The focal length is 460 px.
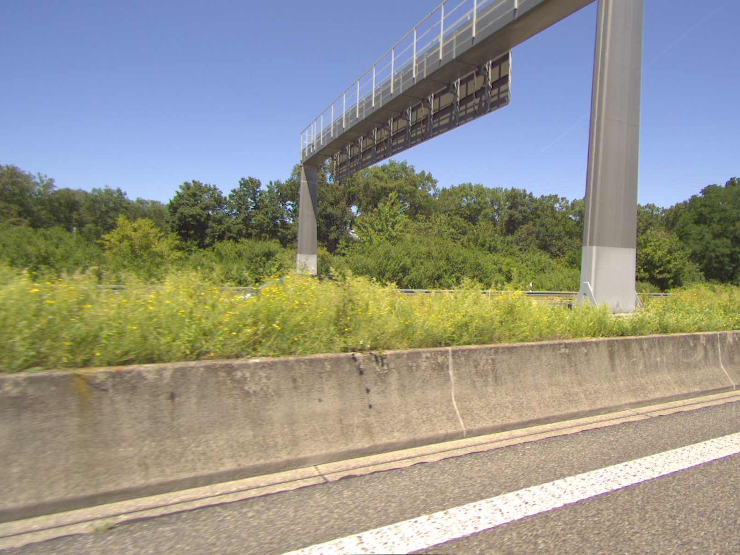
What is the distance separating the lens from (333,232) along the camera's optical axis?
6296 cm

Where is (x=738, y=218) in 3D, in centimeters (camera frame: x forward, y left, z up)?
(4714, -4023, 613)

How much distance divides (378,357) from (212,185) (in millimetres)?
66006

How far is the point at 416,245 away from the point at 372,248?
3.76m

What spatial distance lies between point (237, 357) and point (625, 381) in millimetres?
4715

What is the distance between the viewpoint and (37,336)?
11.5ft

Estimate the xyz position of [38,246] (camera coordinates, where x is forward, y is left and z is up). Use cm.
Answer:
(2181, 1501, 134)

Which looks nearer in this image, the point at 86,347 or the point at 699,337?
the point at 86,347

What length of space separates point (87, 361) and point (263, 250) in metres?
24.6

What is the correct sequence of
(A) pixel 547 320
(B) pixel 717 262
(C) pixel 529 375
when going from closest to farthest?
(C) pixel 529 375, (A) pixel 547 320, (B) pixel 717 262

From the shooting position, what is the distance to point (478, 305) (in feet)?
16.7

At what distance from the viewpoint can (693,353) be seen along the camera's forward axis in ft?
20.9

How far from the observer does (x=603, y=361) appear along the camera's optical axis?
5501 mm

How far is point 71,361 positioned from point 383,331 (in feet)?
8.25

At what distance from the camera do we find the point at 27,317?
3.62 meters

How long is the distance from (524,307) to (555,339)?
123cm

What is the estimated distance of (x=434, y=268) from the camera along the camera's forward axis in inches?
1222

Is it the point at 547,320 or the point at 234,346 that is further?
the point at 547,320

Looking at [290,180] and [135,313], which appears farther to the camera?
[290,180]

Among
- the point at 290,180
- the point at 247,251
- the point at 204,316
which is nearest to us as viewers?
the point at 204,316

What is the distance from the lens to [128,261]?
79.1 feet

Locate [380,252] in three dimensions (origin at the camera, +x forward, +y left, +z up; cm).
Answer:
(2960, -72, 155)

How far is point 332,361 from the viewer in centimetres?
404
